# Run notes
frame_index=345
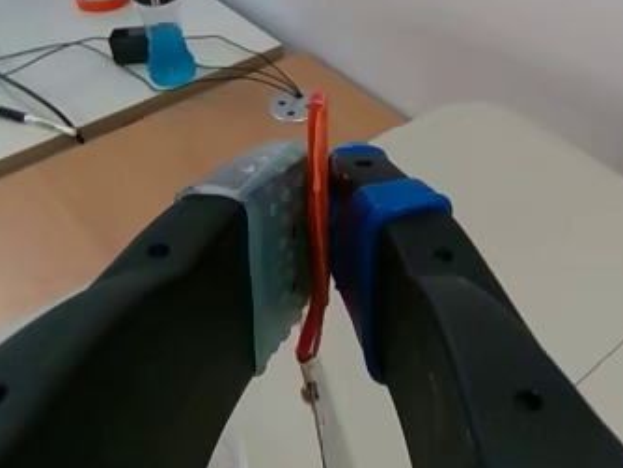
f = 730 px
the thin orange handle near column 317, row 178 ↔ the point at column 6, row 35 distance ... 124.0 cm
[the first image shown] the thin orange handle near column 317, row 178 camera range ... 12.1 cm
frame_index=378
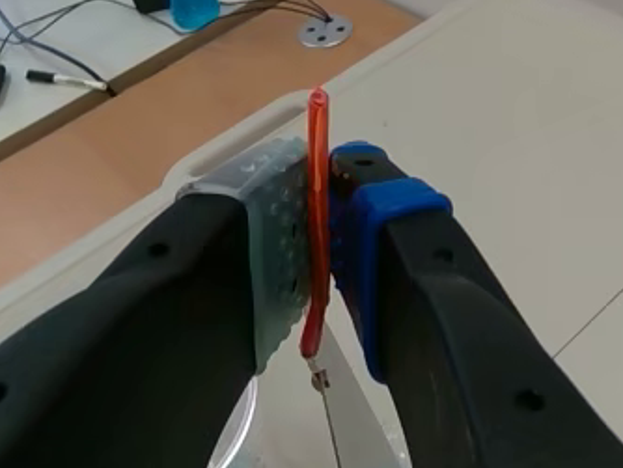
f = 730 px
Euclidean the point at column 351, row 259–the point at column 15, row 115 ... 96.8 cm
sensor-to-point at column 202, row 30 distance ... 103.0 cm
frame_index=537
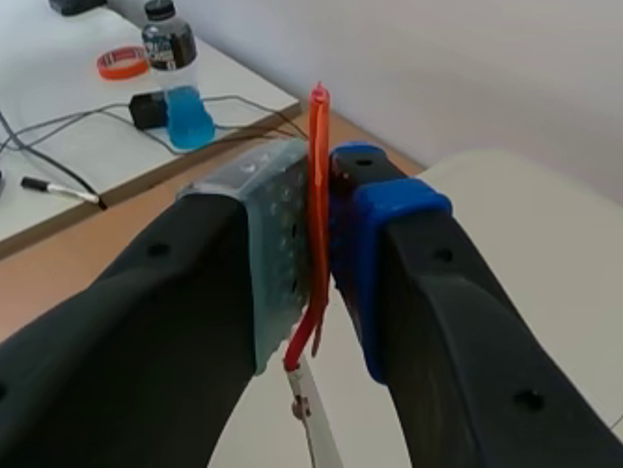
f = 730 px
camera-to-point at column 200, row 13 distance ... 137.3 cm
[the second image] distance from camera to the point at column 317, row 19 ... 100.7 cm
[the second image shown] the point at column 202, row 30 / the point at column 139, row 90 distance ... 13.2 cm
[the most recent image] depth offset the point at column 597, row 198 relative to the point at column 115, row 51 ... -76.2 cm
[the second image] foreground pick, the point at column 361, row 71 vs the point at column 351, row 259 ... the point at column 351, row 259
